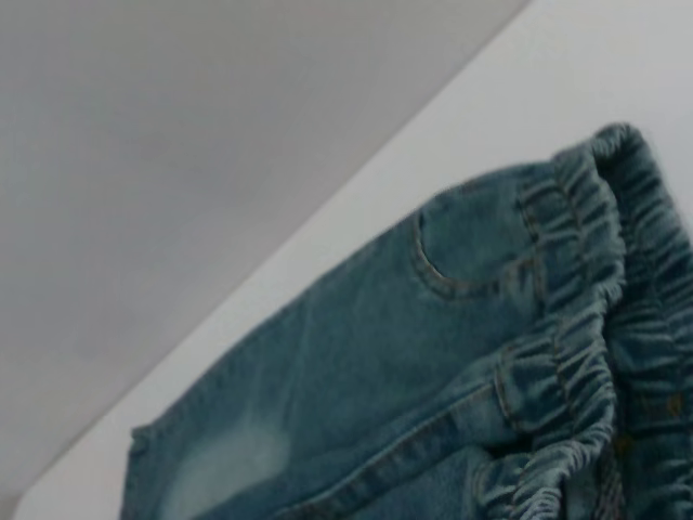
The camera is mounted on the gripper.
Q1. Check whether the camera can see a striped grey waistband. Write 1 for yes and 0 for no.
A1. 0

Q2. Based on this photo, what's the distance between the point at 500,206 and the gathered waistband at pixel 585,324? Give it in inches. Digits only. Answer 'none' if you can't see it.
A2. 3.7

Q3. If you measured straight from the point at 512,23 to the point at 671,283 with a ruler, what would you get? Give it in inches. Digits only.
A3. 9.4

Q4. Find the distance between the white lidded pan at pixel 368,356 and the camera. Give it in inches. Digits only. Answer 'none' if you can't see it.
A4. none

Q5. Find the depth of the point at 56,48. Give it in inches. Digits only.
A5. 15.5

